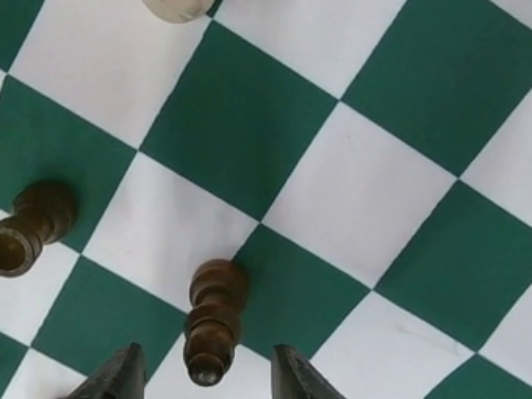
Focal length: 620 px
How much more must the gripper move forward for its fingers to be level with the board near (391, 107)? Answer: 5.0 cm
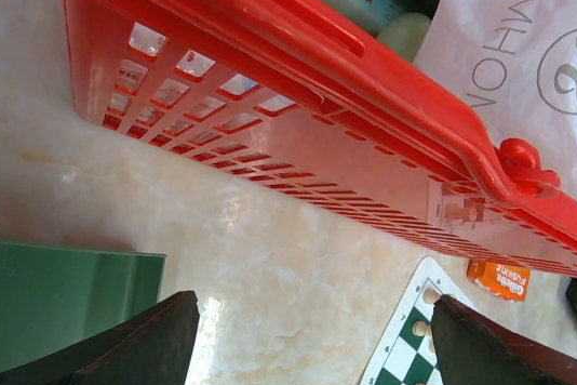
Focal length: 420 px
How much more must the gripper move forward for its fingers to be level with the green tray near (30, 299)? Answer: 6.1 cm
